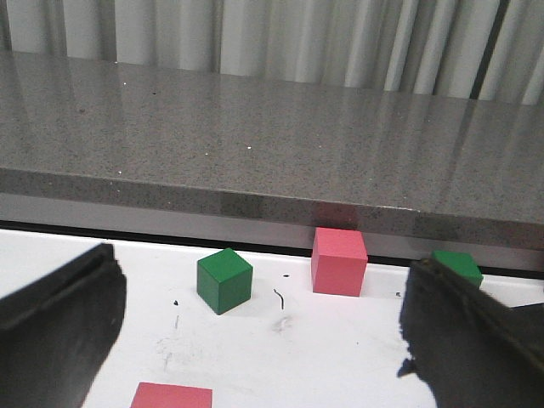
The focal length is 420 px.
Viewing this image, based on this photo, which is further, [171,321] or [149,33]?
[149,33]

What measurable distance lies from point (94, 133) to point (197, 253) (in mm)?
272

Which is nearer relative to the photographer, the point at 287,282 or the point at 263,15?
the point at 287,282

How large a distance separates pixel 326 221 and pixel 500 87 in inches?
31.95

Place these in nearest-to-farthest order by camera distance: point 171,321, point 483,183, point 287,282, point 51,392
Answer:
point 51,392, point 171,321, point 287,282, point 483,183

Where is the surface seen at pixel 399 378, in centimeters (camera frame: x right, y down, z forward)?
(13.0, 19.7, 42.9)

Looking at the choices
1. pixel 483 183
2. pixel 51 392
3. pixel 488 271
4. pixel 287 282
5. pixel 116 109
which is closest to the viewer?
pixel 51 392

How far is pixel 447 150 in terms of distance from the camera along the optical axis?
75.1 cm

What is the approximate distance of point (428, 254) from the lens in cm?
57.7

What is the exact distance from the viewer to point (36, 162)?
0.57 metres

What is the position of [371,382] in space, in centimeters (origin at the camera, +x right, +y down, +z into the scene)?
(9.9, 19.8, 42.2)

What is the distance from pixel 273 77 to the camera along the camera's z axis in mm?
1124

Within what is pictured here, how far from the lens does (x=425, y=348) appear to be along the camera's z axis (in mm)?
92

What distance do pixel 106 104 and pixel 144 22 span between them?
356 mm

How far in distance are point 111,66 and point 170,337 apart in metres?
0.81

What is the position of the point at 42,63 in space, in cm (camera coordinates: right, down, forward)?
(-55.8, -29.6, 102.1)

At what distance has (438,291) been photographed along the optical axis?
0.09m

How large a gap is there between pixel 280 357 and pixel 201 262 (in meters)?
0.14

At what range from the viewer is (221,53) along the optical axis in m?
1.08

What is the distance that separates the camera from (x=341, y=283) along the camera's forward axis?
51.8 centimetres

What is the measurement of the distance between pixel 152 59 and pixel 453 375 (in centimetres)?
114.5

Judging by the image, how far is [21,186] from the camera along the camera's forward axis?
0.56m
